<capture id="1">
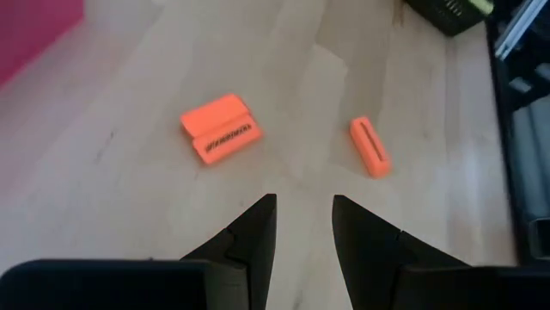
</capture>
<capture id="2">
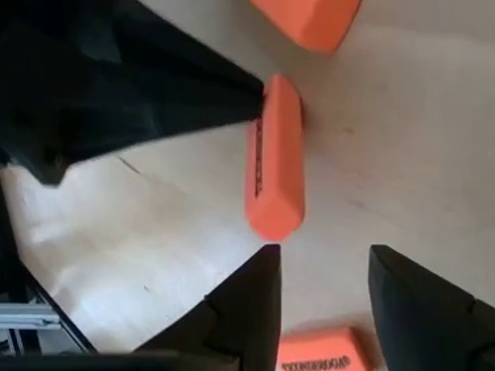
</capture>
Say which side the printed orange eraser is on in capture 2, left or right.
Right

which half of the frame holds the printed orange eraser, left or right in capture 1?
Right

